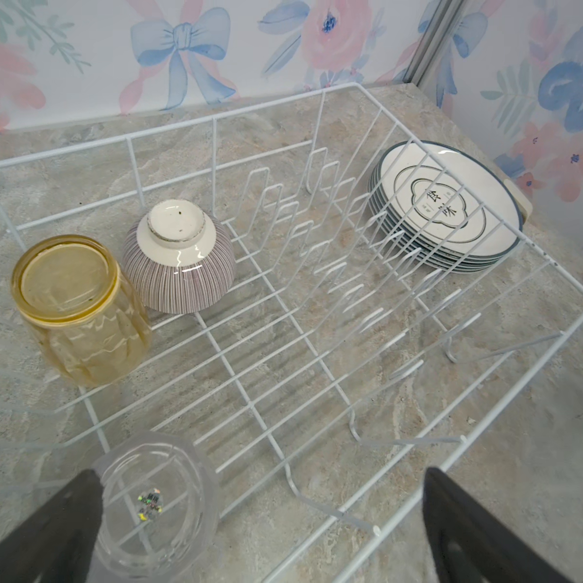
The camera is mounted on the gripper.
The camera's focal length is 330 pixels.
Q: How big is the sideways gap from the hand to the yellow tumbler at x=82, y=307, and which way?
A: The lateral shift required before the jaws line up with the yellow tumbler at x=82, y=307 is 10.8 cm left.
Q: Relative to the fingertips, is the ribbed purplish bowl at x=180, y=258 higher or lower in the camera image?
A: The ribbed purplish bowl at x=180, y=258 is higher in the camera image.
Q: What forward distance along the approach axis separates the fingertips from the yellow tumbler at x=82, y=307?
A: In the gripper's forward direction, the gap from the tips to the yellow tumbler at x=82, y=307 measures 11.9 cm.
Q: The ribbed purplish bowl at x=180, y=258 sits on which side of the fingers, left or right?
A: Compared with the jaws, the ribbed purplish bowl at x=180, y=258 is off to the left.
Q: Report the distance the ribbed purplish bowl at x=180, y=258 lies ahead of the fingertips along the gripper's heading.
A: Projected onto the approach axis, the distance from the fingertips to the ribbed purplish bowl at x=180, y=258 comes to 20.5 cm.
